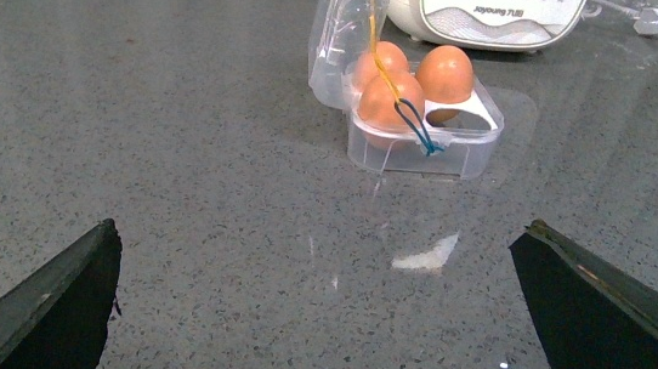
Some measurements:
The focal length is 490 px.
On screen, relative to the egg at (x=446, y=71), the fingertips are lower.
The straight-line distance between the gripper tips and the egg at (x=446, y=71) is 27.1 cm.
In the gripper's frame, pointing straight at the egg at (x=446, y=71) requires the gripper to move down.
